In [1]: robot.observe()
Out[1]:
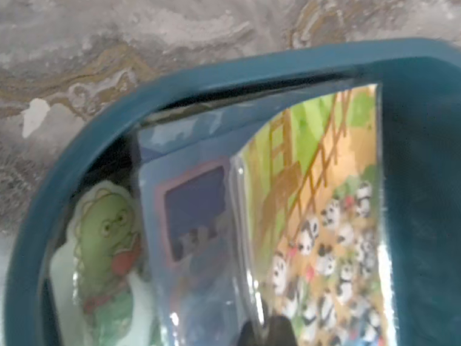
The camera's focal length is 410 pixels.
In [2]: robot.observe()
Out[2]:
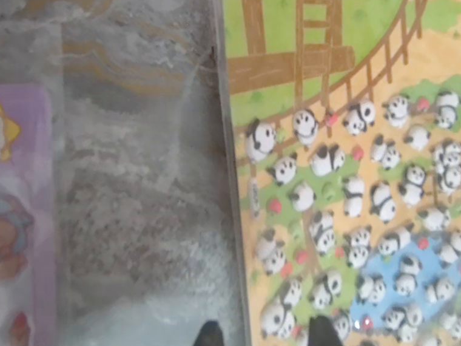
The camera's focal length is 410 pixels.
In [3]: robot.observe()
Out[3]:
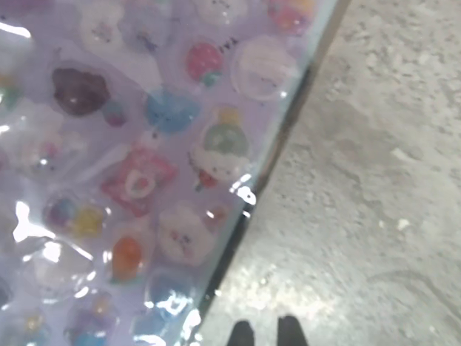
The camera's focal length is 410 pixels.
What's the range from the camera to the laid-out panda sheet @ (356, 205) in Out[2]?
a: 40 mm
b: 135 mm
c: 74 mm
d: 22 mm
b
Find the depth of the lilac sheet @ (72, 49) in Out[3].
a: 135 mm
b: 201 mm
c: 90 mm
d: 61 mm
c
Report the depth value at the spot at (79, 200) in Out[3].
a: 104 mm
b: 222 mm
a
